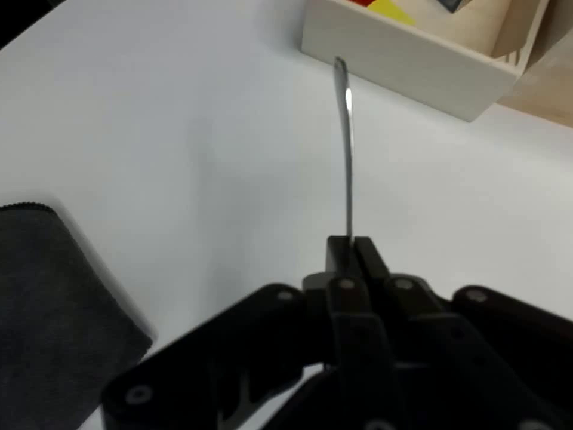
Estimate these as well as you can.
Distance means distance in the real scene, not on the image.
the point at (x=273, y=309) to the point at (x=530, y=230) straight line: 24.8 cm.
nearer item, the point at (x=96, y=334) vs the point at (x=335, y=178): The point at (x=96, y=334).
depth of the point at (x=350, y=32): 27.8 cm.
